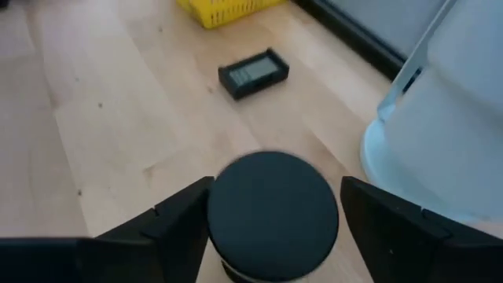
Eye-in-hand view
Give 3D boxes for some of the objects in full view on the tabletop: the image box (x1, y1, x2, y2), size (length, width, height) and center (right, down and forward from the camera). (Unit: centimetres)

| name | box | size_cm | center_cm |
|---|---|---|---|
| small black digital display | [218, 48, 289, 100] | [6.5, 3.6, 1.6] | [0.2, -6.4, 25.4] |

